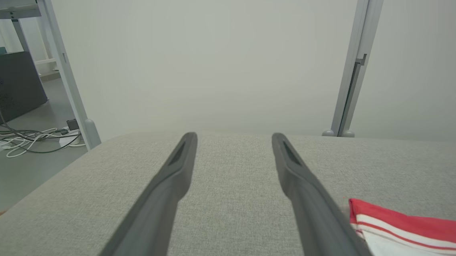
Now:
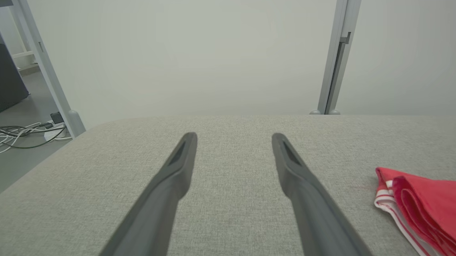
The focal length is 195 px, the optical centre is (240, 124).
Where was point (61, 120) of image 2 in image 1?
[77, 127]
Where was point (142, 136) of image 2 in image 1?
[157, 152]
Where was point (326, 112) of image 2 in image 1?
[339, 132]
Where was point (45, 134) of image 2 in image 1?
[60, 140]
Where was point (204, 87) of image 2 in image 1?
[217, 103]
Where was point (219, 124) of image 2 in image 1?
[233, 143]
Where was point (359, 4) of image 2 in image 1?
[376, 27]
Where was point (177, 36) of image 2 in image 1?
[194, 53]
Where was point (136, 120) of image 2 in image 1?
[151, 135]
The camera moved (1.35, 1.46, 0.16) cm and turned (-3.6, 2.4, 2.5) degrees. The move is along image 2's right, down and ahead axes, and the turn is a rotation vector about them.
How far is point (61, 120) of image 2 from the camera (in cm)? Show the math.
Match in image 1: (77, 127)
Lens distortion: too large to triangulate
Estimated depth ≈ 118.5 cm
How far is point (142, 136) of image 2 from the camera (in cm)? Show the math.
Match in image 1: (157, 152)
Lens distortion: small
Without the rotation = (157, 152) rotated by (3.6, -2.4, -2.5) degrees = (149, 144)
Disparity in y = 144 - 136 = 8 px, too small to triangulate
Estimated depth ≈ 36.7 cm
